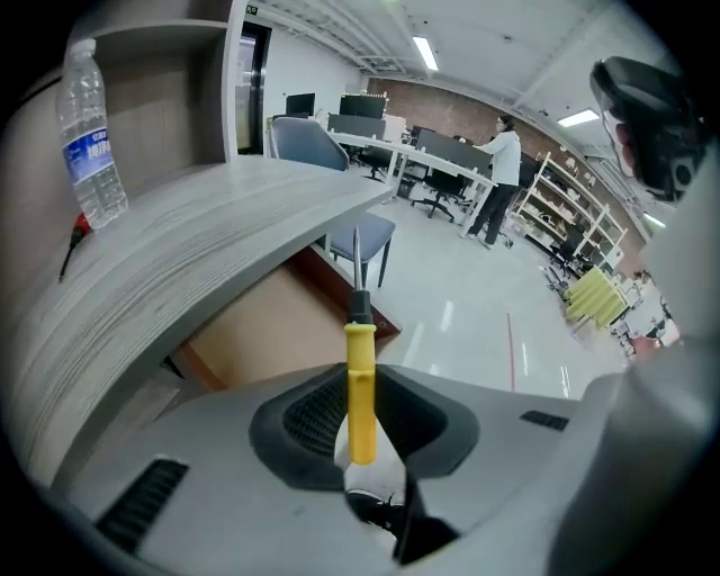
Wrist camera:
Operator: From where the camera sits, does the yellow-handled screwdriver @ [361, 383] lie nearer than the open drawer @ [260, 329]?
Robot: Yes.
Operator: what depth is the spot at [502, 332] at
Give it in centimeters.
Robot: About 105.5 centimeters.
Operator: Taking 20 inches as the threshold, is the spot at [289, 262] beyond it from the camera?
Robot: No.
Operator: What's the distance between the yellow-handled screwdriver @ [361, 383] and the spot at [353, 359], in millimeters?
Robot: It's about 17 millimeters.
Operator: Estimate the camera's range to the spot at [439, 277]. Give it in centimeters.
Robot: Roughly 134.2 centimeters.
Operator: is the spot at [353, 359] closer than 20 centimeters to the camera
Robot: Yes.
